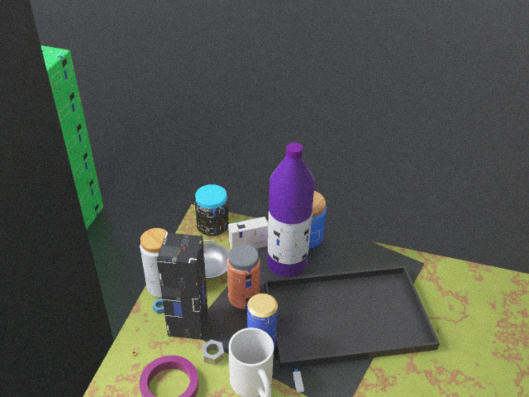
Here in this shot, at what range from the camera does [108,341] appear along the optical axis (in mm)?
1942

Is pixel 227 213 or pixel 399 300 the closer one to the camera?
pixel 399 300

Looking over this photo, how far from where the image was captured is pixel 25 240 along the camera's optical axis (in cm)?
136.6

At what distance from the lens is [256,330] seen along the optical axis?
1.05m

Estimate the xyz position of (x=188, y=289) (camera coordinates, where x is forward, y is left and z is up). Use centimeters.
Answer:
(105.6, 13.6, -16.1)

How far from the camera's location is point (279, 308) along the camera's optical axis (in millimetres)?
1211

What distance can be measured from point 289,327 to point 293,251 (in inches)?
6.13

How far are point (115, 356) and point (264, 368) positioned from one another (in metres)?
0.30

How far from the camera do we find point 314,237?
1.32 meters

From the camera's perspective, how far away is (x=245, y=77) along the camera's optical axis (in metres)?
3.60

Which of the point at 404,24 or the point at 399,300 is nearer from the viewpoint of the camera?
the point at 399,300

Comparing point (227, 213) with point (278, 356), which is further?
point (227, 213)

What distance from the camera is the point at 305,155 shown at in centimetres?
302.0

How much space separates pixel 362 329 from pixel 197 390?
344mm

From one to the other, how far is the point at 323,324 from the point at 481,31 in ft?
11.68

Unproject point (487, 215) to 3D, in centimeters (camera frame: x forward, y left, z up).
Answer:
(270.7, -101.4, -7.7)

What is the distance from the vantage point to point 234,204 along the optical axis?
2730 millimetres
